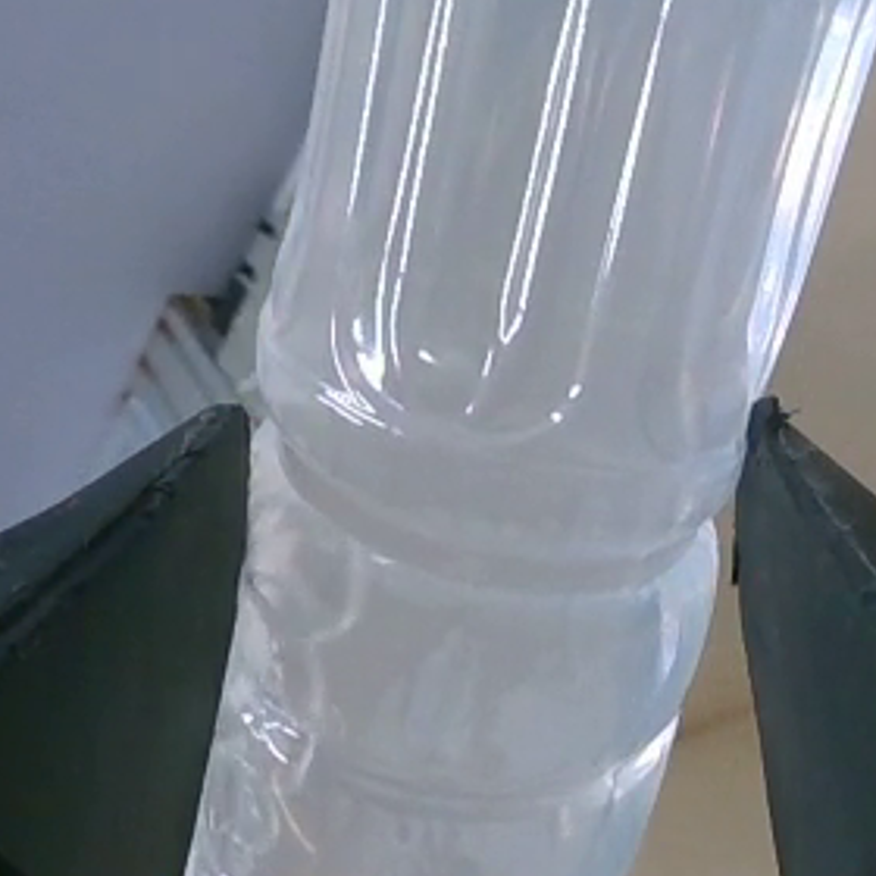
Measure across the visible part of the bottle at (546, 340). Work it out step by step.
Real span ~ 5.2 cm
Edge pixels: (271, 300), (769, 373)
Span in pixels = sqrt((769 - 271)**2 + (373 - 300)**2) = 503 px
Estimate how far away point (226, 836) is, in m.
0.145
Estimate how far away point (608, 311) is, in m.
0.119
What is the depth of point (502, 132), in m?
0.115
